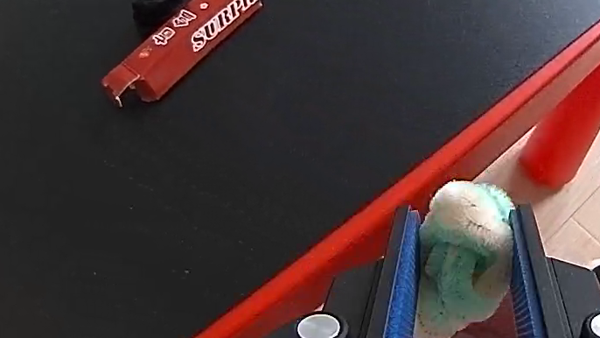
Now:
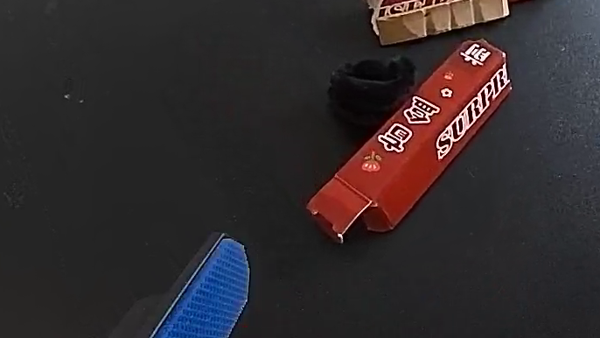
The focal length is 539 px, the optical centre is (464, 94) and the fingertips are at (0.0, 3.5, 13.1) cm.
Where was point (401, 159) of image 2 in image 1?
[164, 50]
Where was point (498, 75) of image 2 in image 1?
out of view
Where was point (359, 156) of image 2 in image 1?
[139, 48]
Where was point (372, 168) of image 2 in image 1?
[144, 55]
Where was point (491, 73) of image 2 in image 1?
out of view
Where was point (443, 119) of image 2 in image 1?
[198, 23]
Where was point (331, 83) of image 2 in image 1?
[131, 6]
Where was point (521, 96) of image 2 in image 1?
[272, 11]
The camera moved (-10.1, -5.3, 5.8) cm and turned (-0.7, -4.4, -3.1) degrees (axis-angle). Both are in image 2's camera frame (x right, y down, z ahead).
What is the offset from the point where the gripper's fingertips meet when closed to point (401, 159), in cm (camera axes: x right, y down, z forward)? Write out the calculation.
Match in image 1: (164, 50)
Lens distortion: too large to triangulate
Depth by eye: about 17.9 cm
Right of the camera = (x - centre x) * depth / focal length = (401 - 464) * 17.9 / 539 = -2.1 cm
Down from the camera = (y - centre y) * depth / focal length = (159 - 94) * 17.9 / 539 = 2.2 cm
Offset = (right, down, depth) - fingertips = (-2.1, 2.2, 17.9) - (0.0, 3.5, 13.1) = (-2.1, -1.3, 4.8) cm
Between the fingers? no
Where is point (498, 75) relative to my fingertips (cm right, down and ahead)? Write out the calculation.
Match in image 1: out of view, so can't triangulate
Depth by eye: about 20.8 cm
Right of the camera = (x - centre x) * depth / focal length = (498 - 464) * 20.8 / 539 = 1.3 cm
Down from the camera = (y - centre y) * depth / focal length = (75 - 94) * 20.8 / 539 = -0.7 cm
Offset = (right, down, depth) - fingertips = (1.3, -0.7, 20.8) - (0.0, 3.5, 13.1) = (1.3, -4.2, 7.7) cm
Between the fingers? no
